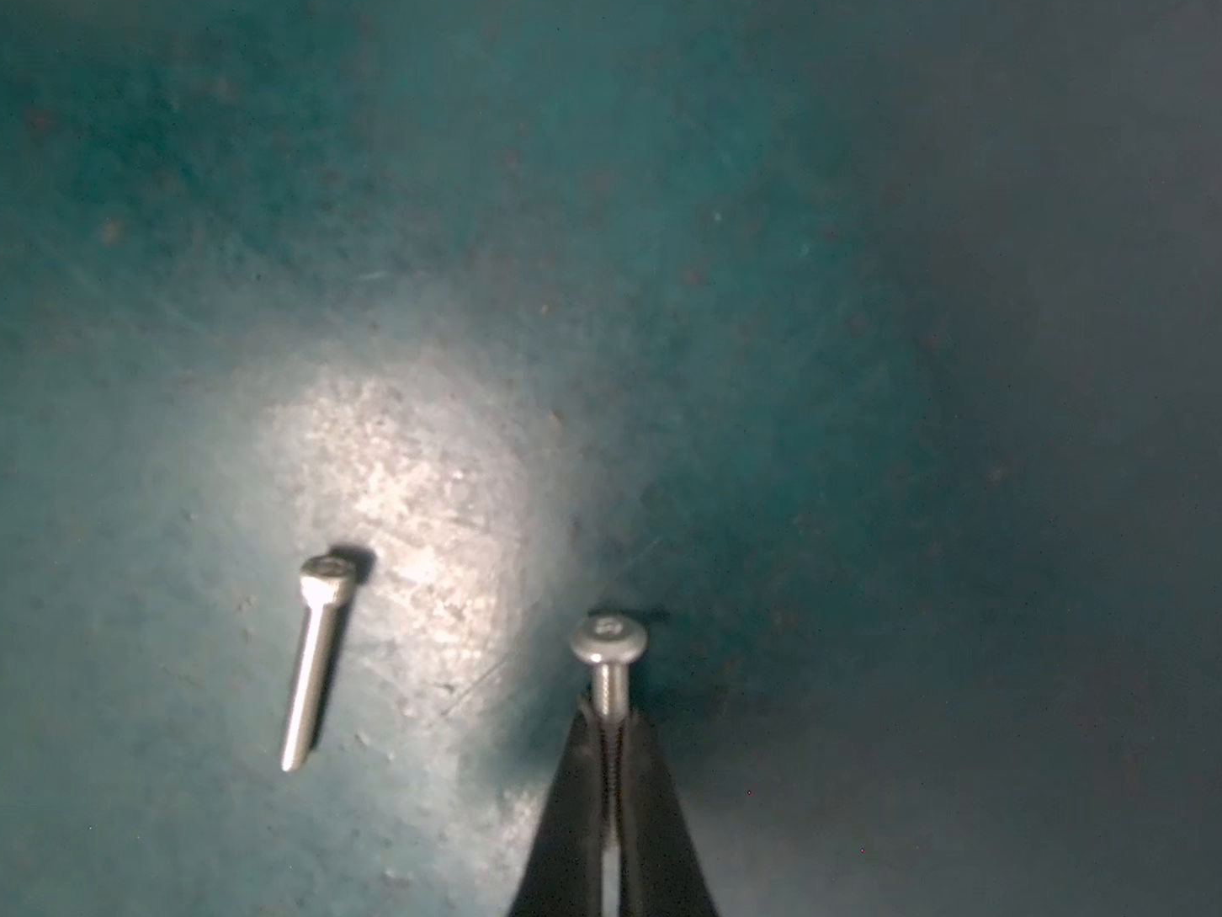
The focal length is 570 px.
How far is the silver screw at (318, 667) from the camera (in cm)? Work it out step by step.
Physical size ≈ 3.4 cm
Endpoints: (310, 751), (330, 555)
Apparent size = √((330 - 310)² + (751 - 555)²) = 197 px
Distance from the camera = focal length · physical size / apparent size = 570 · 3.4 / 197 = 9.8 cm
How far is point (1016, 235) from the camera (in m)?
0.089
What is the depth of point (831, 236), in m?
0.090
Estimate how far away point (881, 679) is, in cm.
9.5
